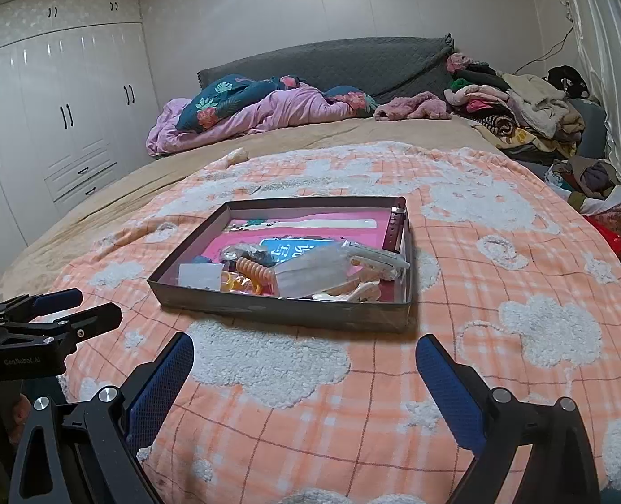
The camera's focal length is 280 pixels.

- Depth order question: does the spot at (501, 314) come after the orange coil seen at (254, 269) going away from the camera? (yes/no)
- No.
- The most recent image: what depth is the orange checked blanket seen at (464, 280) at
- 27.3 cm.
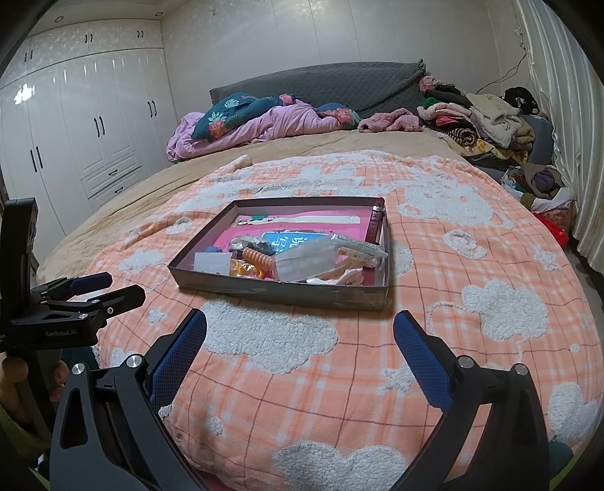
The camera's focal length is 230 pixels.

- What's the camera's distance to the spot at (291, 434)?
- 15.5 cm.
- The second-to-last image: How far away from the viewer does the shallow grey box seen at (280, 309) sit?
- 25.8 cm.
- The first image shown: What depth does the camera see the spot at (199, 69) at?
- 210.7 cm.
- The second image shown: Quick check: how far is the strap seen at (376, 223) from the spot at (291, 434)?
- 26.8 cm.
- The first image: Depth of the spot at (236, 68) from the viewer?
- 195.4 cm.
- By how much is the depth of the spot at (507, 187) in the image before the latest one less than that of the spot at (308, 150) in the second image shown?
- 53.7 cm.
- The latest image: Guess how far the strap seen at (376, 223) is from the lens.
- 29.9 cm.
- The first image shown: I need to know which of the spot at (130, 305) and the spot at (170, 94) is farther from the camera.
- The spot at (170, 94).
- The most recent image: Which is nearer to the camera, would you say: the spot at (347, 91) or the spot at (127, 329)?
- The spot at (127, 329).
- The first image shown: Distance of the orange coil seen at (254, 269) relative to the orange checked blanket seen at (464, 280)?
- 23.9 cm.
